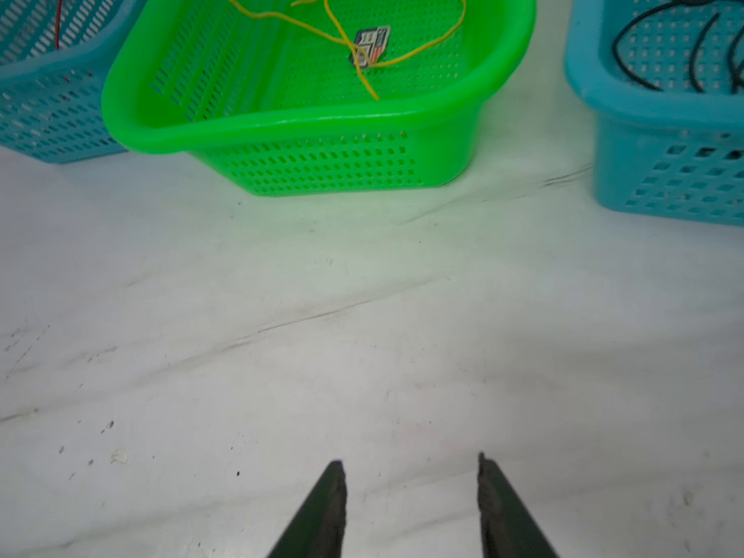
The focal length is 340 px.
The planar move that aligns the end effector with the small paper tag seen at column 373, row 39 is 4 centimetres to the left and 14 centimetres up.
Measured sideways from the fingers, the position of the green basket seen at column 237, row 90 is 15 centimetres to the left.
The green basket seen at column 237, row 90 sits 30 centimetres from the camera.
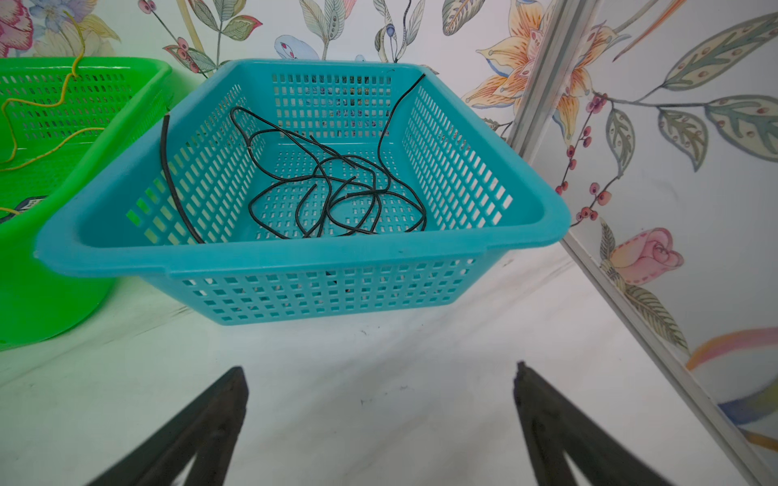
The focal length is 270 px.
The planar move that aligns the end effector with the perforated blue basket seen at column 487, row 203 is 8 centimetres to the right and 1 centimetre up.
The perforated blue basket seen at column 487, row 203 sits 21 centimetres from the camera.
